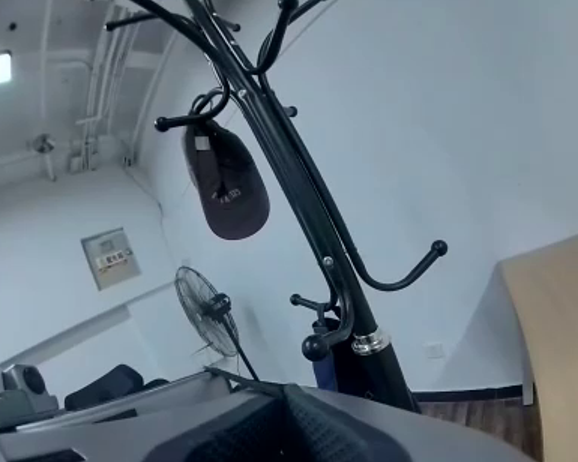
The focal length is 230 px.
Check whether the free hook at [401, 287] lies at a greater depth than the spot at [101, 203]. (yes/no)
No.
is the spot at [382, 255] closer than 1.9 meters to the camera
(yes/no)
Yes.
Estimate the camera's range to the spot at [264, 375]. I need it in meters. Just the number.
2.132
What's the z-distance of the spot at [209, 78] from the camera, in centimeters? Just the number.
156.4
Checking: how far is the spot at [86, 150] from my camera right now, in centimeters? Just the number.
192.9
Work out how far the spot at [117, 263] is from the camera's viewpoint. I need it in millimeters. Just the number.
2017
